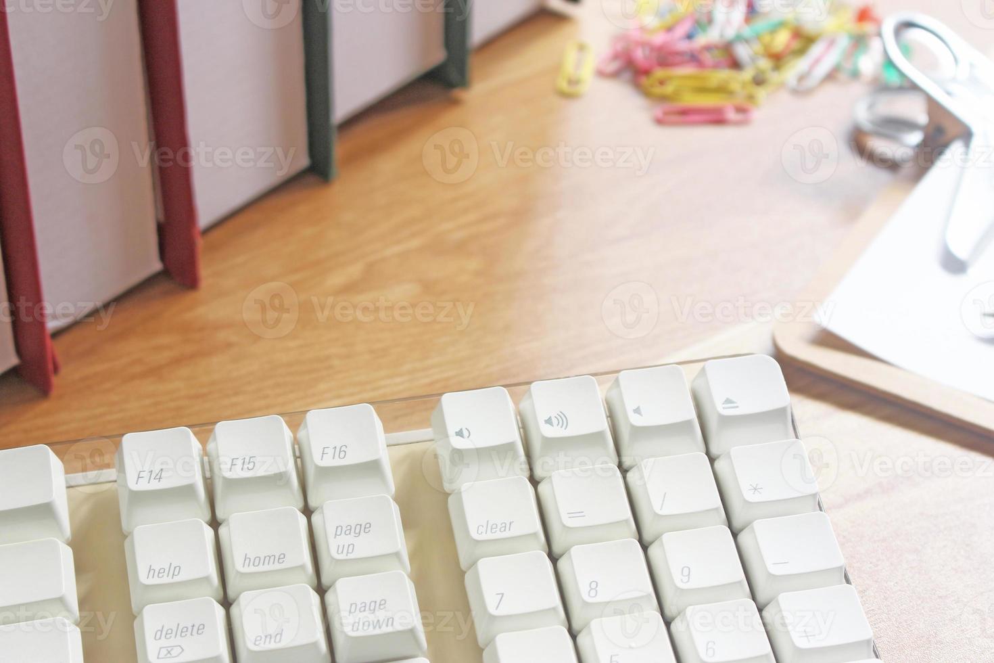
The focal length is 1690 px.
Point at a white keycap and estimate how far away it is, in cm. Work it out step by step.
Pixel: (161, 478)
Edges: (159, 522), (162, 430)
Span in pixels = sqrt((162 - 159)**2 + (522 - 430)**2) = 92 px
Actual span ~ 1.7 cm
Depth = focal length * actual span / span in pixels = 1690 * 1.7 / 92 = 31.2 cm
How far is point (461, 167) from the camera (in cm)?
41.3
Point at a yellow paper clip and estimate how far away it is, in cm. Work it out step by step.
Pixel: (702, 86)
Edges: (642, 82), (761, 90)
Span in pixels = sqrt((761 - 642)**2 + (90 - 82)**2) = 119 px
Actual span ~ 3.1 cm
Depth = focal length * actual span / span in pixels = 1690 * 3.1 / 119 = 44.0 cm
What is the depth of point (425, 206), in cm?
40.2
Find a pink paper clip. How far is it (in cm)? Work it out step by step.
Pixel: (704, 113)
Edges: (655, 113), (753, 111)
Span in pixels = sqrt((753 - 655)**2 + (113 - 111)**2) = 98 px
Actual span ~ 2.5 cm
Depth = focal length * actual span / span in pixels = 1690 * 2.5 / 98 = 43.1 cm
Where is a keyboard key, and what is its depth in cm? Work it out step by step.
Pixel: (790, 555)
Edges: (742, 561), (841, 551)
Span in pixels = sqrt((841 - 742)**2 + (561 - 551)**2) = 100 px
Actual span ~ 1.8 cm
Depth = focal length * actual span / span in pixels = 1690 * 1.8 / 100 = 30.4 cm
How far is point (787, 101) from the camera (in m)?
0.44
